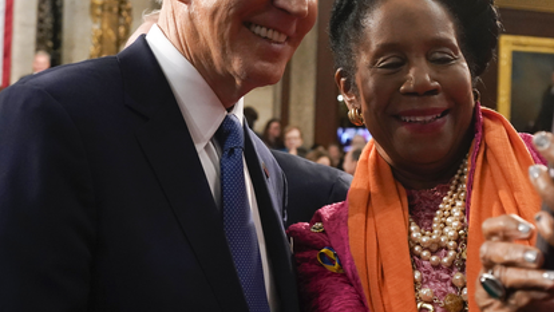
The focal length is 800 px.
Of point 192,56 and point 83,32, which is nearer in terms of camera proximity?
point 192,56

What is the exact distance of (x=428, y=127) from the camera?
1476 mm

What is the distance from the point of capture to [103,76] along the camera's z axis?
1540 mm

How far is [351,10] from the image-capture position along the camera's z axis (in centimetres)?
164

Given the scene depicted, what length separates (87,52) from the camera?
10.3 meters

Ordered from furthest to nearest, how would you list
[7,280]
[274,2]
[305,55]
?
[305,55], [274,2], [7,280]

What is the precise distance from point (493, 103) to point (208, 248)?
883cm

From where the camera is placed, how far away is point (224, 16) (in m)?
1.54

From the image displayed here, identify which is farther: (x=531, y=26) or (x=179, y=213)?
(x=531, y=26)

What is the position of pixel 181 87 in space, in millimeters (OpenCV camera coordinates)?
(-191, -137, 1608)

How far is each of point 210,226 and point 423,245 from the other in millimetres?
412

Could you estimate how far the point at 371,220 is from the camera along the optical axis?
1.59 metres

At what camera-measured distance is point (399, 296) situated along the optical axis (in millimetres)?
1483

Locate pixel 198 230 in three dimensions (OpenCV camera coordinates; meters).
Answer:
(-0.14, 0.14, 1.46)

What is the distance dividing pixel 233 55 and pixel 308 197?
79 cm

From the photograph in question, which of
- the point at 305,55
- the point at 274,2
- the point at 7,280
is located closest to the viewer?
the point at 7,280

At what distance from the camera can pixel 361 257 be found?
1.56 metres

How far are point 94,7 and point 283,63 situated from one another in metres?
9.06

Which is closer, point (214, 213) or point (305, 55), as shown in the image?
point (214, 213)

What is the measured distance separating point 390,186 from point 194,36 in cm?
50

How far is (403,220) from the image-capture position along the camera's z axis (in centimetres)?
156

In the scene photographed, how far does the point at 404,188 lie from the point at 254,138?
447mm

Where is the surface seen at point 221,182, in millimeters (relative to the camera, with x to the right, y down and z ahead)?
(-110, 53, 1597)
